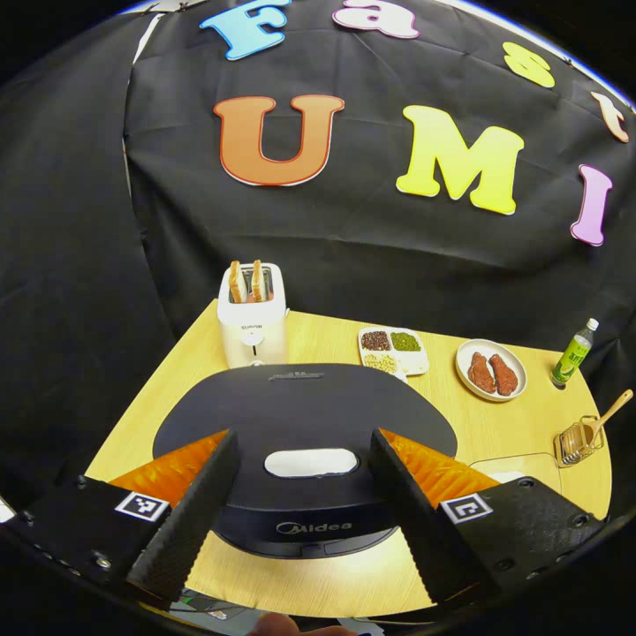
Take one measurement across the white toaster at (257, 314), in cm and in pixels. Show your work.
Real size ≈ 10.7 cm
Endpoints: (218, 317), (287, 312)
Size in the image = sqrt((287 - 218)^2 + (317 - 312)^2) = 69 px
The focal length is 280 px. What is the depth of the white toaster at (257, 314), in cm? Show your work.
Distance from the camera = focal length * real size / size in the image = 280 * 10.7 / 69 = 43.4 cm
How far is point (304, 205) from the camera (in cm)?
60.7
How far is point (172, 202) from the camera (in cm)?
60.4
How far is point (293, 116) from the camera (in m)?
0.470
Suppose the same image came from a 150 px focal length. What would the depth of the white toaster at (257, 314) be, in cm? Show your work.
Distance from the camera = focal length * real size / size in the image = 150 * 10.7 / 69 = 23.3 cm
